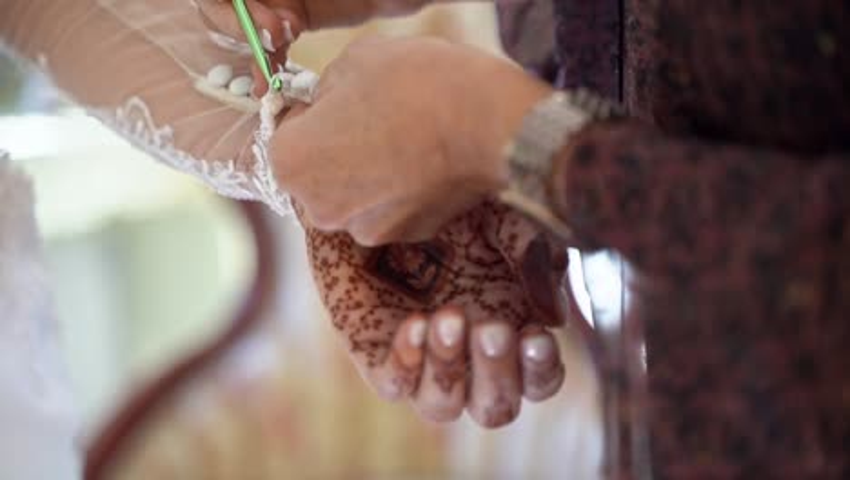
- distance camera to the silver wristwatch near [545, 148]: 562 millimetres
- which nearer the spot at [716, 106] or the spot at [344, 20]: the spot at [716, 106]
- the spot at [781, 137] distance from lens: 560 millimetres
